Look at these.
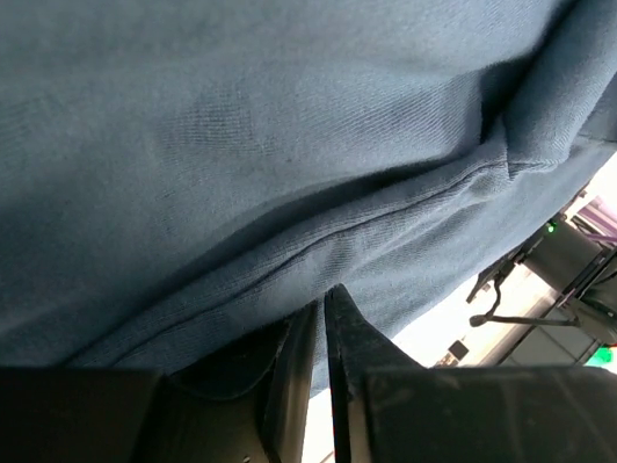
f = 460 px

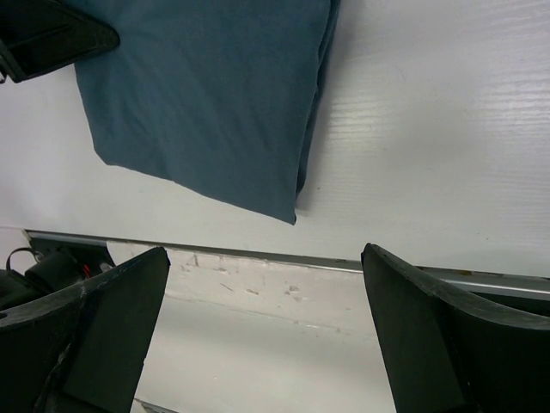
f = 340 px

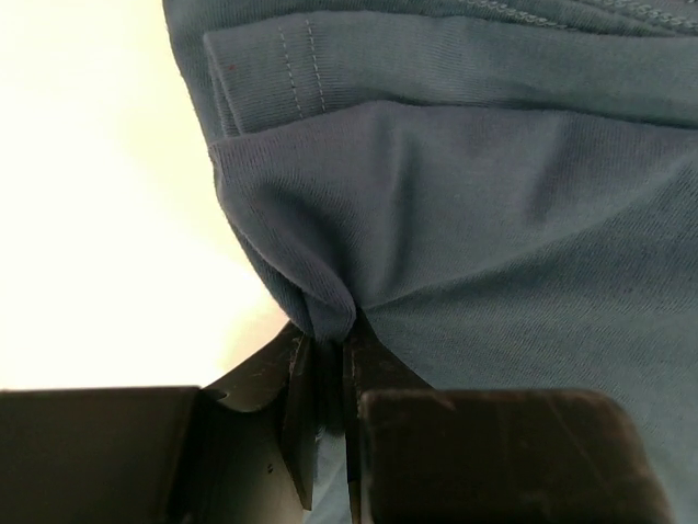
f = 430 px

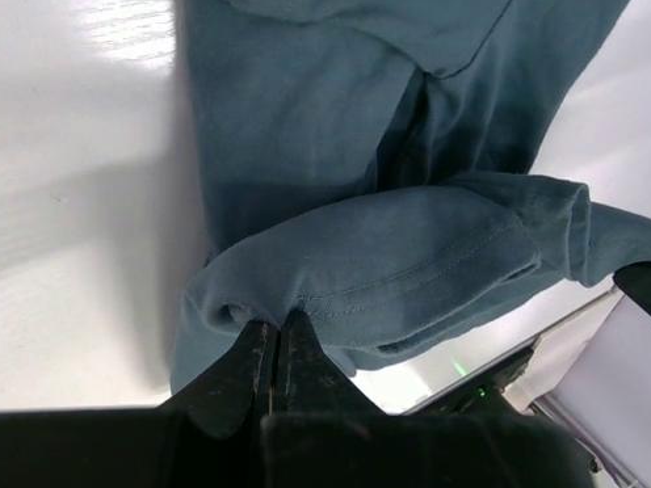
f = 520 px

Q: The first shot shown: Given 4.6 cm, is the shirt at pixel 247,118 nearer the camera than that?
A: No.
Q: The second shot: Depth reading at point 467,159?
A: 24.0 cm.
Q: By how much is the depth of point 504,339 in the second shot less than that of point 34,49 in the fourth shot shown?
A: 7.4 cm.
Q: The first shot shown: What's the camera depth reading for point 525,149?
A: 10.4 cm.
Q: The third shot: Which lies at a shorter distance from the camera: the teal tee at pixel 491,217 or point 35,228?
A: The teal tee at pixel 491,217.
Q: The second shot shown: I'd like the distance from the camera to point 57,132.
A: 40.7 cm.
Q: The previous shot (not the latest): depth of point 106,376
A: 21.5 cm.
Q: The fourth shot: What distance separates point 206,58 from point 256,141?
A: 3.3 cm.
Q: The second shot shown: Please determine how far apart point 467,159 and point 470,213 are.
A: 4.5 cm.
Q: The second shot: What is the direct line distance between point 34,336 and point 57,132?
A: 42.0 cm.
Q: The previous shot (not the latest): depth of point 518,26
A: 10.5 cm.
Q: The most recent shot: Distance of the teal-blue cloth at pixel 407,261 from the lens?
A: 16.8 cm.
